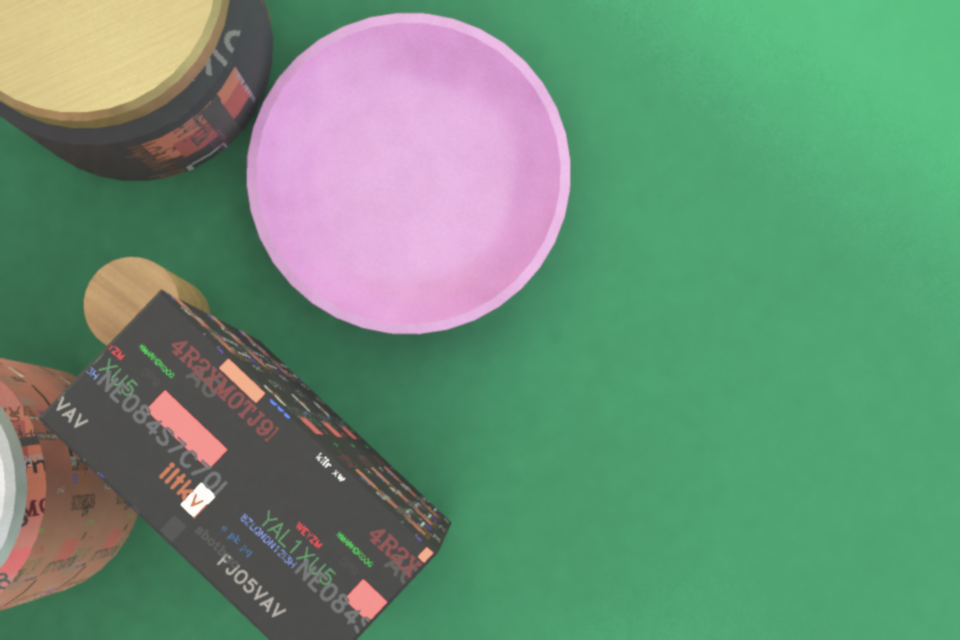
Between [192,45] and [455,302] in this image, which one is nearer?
[192,45]

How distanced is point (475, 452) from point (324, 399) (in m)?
0.05

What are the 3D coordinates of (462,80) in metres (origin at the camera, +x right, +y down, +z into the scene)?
(-0.006, -0.076, 0.582)

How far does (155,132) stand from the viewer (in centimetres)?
51.5

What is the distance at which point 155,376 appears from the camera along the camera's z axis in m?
0.40

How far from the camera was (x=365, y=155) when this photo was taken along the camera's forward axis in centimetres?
58.3

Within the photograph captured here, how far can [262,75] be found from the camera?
570mm

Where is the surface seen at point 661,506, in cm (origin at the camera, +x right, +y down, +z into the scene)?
(5.7, 5.9, 57.9)

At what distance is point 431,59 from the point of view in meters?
0.58

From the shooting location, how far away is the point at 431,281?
0.58 meters

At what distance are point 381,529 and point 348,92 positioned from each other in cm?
21.9

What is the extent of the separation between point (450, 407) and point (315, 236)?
0.07 m

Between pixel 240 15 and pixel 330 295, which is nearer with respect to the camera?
pixel 240 15

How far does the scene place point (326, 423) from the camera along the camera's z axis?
48.1cm

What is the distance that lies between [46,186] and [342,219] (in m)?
0.10

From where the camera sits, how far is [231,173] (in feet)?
1.93
